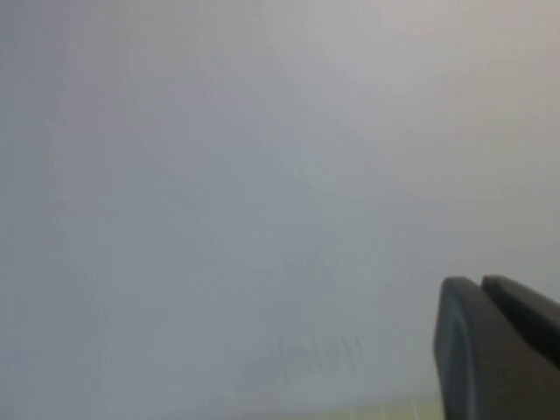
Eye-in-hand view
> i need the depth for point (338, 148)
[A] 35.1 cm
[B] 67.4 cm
B
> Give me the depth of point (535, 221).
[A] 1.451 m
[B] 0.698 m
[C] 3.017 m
B
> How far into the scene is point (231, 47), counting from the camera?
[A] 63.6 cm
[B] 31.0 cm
A
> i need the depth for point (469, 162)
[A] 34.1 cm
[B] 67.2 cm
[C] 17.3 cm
B
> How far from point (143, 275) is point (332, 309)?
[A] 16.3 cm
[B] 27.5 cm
B
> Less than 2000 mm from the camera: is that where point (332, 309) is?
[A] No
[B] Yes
B
